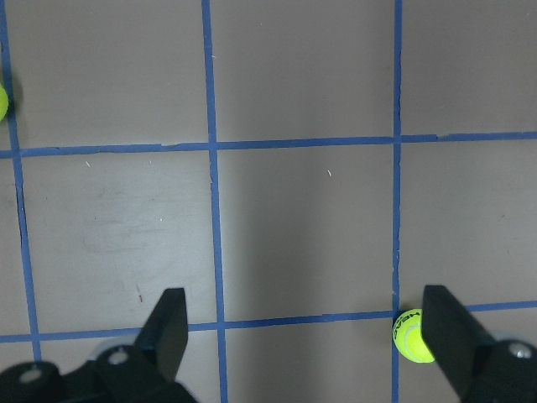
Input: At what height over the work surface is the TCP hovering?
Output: I'd estimate 14 inches.
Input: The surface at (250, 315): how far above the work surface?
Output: Its height is 0 inches.
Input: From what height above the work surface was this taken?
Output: The camera is at 20 inches.
